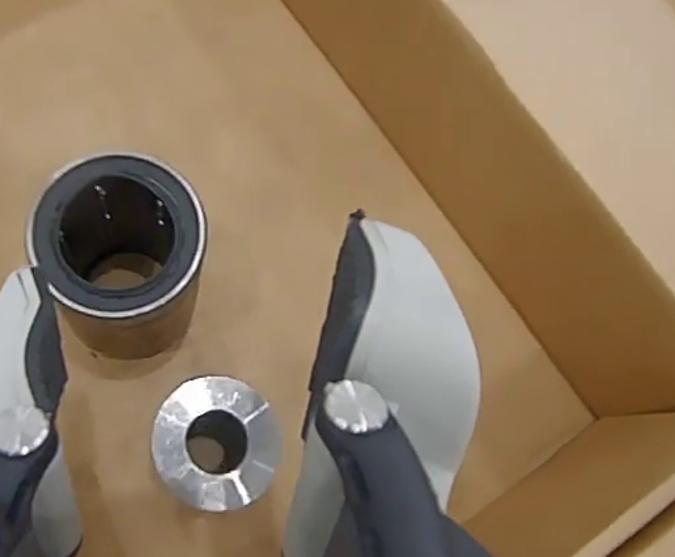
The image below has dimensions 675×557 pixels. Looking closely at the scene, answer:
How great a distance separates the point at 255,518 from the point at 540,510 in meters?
0.094

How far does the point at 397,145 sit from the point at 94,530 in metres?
0.190

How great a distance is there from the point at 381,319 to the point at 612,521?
11.8cm

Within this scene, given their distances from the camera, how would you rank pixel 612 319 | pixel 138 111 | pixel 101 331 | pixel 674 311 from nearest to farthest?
pixel 101 331 → pixel 674 311 → pixel 612 319 → pixel 138 111

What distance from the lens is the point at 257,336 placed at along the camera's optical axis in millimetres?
238

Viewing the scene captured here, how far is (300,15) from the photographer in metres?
0.277

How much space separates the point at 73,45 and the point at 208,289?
0.410 feet

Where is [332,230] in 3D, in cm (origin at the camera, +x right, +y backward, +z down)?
(-0.4, -25.7, -2.0)

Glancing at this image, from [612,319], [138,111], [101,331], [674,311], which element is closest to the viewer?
[101,331]

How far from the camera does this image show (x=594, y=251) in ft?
0.720

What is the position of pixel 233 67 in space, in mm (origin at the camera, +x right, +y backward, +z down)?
(-47, -268, -93)

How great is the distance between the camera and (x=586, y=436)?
25.0 cm

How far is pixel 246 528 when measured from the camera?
0.716 feet

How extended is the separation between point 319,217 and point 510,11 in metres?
0.103

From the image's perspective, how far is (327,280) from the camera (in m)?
0.250

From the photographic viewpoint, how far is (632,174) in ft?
0.738

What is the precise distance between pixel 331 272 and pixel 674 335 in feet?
0.378

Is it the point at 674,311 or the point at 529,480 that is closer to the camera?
the point at 674,311

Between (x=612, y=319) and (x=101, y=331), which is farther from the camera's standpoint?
(x=612, y=319)

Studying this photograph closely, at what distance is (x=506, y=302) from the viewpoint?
26.4cm

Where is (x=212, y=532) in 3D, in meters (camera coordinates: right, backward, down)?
(-0.045, -0.215, 0.089)

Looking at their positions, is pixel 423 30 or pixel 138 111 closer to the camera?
pixel 423 30

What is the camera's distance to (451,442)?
0.103m
